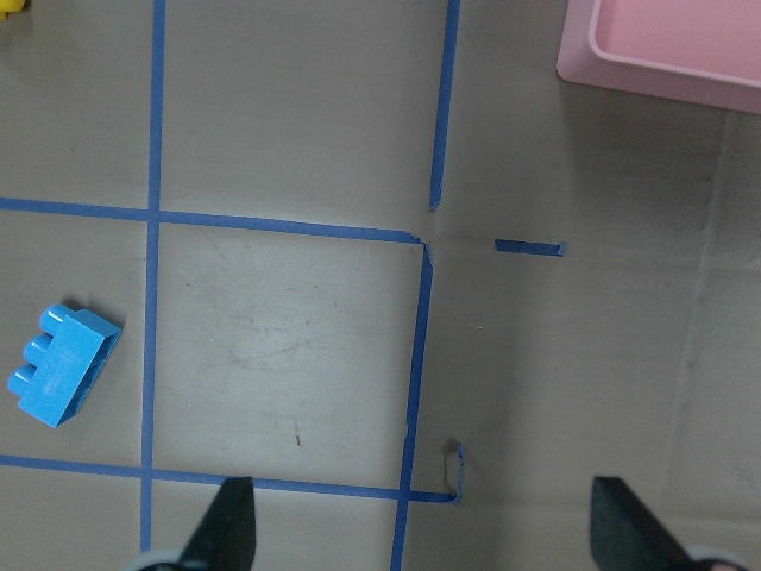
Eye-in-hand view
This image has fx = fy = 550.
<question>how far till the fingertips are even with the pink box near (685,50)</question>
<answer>312 mm</answer>
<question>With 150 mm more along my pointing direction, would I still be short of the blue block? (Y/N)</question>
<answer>Y</answer>
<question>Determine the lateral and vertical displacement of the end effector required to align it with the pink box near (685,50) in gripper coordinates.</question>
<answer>235 mm right / 220 mm up</answer>
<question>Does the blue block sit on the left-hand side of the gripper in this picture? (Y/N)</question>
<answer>Y</answer>
